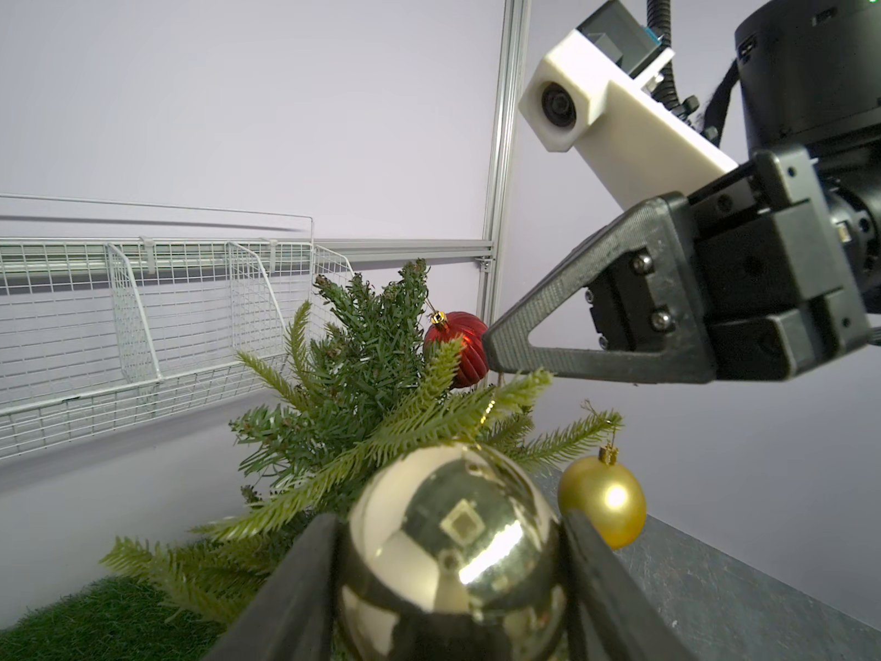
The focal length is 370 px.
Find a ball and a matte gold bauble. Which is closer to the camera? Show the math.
Ball: at (451, 586), depth ≈ 6.7 cm
Matte gold bauble: at (602, 489), depth ≈ 25.3 cm
Depths: 6.7 < 25.3
Closer to the camera: ball
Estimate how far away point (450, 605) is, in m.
0.066
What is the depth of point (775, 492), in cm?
55.1
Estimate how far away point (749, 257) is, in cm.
11.1
